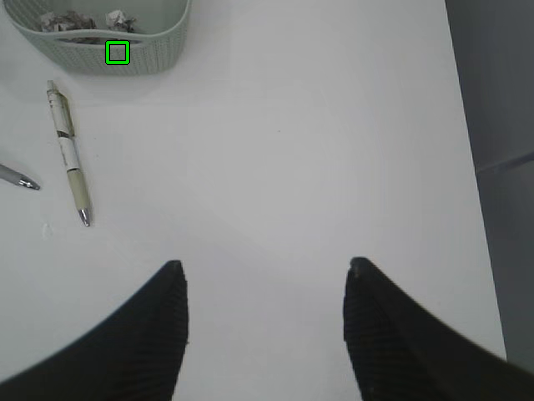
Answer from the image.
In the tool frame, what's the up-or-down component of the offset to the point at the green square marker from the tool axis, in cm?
2.9 up
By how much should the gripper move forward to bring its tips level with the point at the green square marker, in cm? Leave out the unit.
27.9
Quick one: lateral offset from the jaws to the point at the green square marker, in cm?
12.3 to the left
